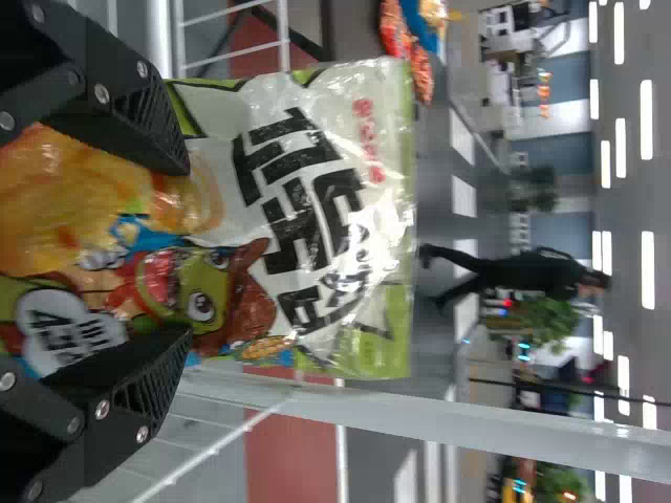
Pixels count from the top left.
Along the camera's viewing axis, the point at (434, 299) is 4.64 m out.
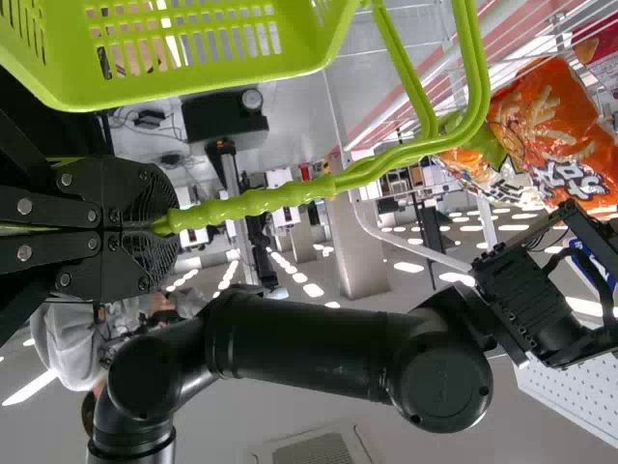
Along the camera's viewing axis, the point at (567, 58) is 0.43 m out.
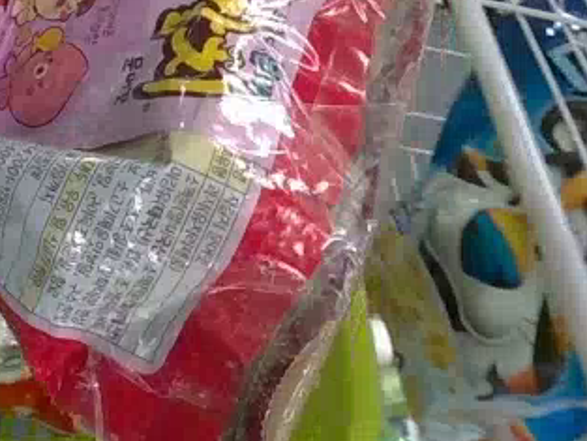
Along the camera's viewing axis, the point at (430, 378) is 0.50 m out.
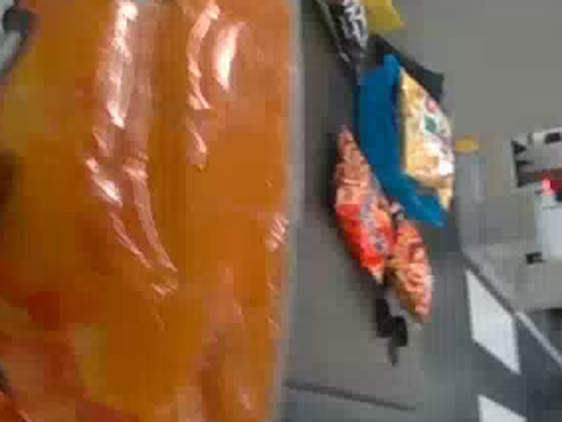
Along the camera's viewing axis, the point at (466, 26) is 1.73 m out.
